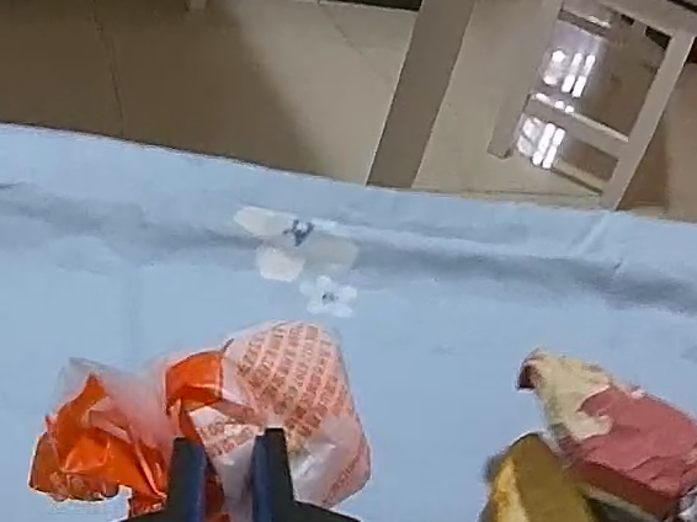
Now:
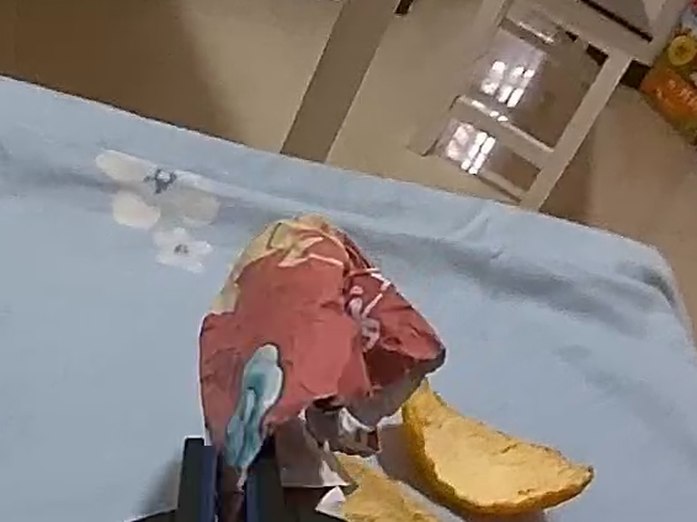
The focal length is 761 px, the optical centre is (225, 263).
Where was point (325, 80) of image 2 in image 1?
[407, 98]
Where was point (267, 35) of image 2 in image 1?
[337, 53]
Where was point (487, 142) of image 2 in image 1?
[557, 134]
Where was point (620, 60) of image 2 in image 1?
[683, 40]
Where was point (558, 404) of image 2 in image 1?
[691, 404]
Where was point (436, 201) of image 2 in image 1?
[554, 218]
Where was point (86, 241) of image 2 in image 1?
[237, 299]
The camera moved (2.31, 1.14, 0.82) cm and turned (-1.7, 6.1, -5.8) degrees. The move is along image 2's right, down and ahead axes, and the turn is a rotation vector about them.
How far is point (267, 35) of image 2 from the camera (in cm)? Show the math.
Match in image 1: (337, 53)
Lens distortion: too large to triangulate
Depth ≈ 167.5 cm
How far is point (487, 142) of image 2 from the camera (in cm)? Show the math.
Match in image 1: (557, 134)
Lens distortion: too large to triangulate
Depth ≈ 160.5 cm
